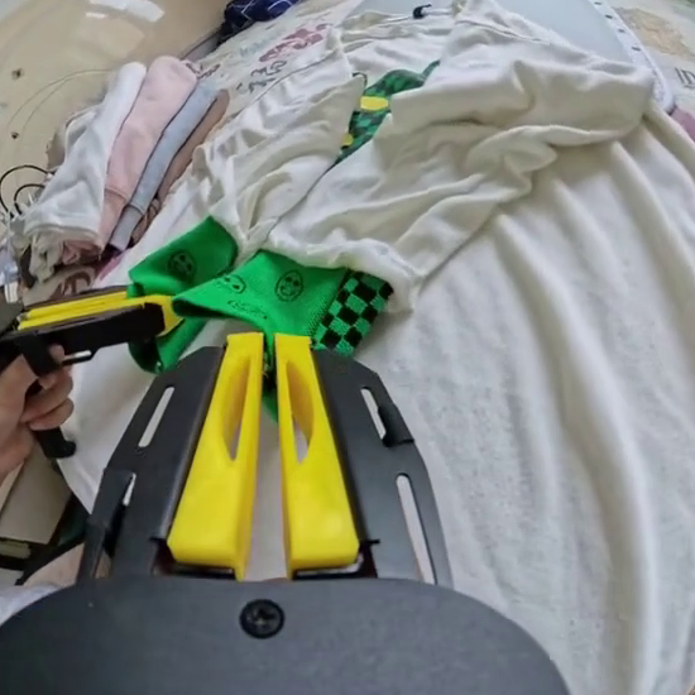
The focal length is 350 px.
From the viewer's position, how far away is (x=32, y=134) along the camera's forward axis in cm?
92.2

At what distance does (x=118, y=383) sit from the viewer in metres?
0.339

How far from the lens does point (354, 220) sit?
322 mm

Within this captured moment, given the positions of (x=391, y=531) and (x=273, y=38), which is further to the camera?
(x=273, y=38)

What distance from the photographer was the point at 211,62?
107.7 centimetres

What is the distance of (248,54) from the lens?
3.065 feet

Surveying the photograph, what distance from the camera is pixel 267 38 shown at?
3.171ft

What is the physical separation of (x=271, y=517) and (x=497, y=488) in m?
0.146

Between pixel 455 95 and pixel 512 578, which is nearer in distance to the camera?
pixel 512 578

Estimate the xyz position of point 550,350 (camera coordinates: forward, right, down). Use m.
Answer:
(0.216, 0.132, 0.002)

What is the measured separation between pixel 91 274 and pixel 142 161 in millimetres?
246

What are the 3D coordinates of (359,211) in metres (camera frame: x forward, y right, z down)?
(0.319, 0.015, -0.125)

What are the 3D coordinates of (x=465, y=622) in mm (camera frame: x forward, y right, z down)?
(47, 22, 44)

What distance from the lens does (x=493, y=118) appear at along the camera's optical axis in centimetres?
28.8

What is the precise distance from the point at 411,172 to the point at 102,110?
653 mm

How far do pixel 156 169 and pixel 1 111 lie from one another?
3.908 ft

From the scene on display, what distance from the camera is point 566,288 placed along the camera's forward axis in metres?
0.230

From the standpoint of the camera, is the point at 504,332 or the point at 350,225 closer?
the point at 504,332

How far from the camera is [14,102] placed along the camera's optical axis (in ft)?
2.664

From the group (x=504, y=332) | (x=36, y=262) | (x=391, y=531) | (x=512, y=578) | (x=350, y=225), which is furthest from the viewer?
(x=36, y=262)

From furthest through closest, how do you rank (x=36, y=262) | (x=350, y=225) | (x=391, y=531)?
1. (x=36, y=262)
2. (x=350, y=225)
3. (x=391, y=531)

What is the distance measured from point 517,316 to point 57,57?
6.396ft
